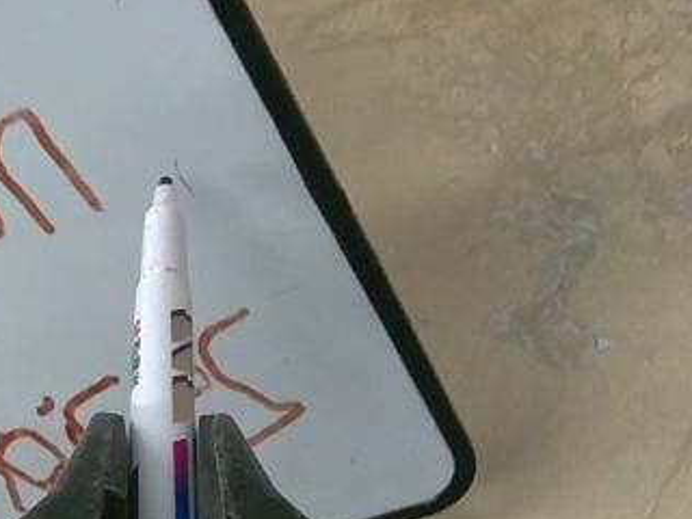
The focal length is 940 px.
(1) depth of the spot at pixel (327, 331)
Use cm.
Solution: 23 cm
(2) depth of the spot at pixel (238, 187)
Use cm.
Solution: 20 cm
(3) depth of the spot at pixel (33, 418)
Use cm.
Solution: 24 cm
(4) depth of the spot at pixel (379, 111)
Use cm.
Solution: 34 cm
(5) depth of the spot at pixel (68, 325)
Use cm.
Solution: 22 cm
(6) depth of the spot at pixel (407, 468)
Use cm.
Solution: 26 cm
